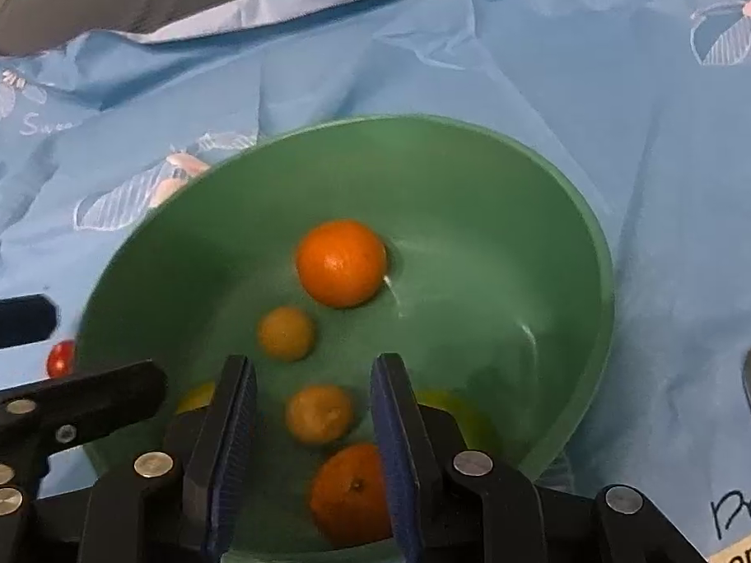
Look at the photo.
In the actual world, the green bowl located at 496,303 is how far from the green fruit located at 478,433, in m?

As the crow flies, the green bowl located at 496,303 to the green fruit located at 478,433 is 0.078 m.

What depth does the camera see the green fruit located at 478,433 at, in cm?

The green fruit located at 478,433 has a depth from the camera of 16.5 cm.

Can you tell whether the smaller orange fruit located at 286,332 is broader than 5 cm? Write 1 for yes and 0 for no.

0

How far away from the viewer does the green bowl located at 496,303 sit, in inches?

In camera coordinates, the green bowl located at 496,303 has a depth of 8.9 in.

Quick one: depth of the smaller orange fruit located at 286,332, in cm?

In this image, the depth of the smaller orange fruit located at 286,332 is roughly 24.1 cm.

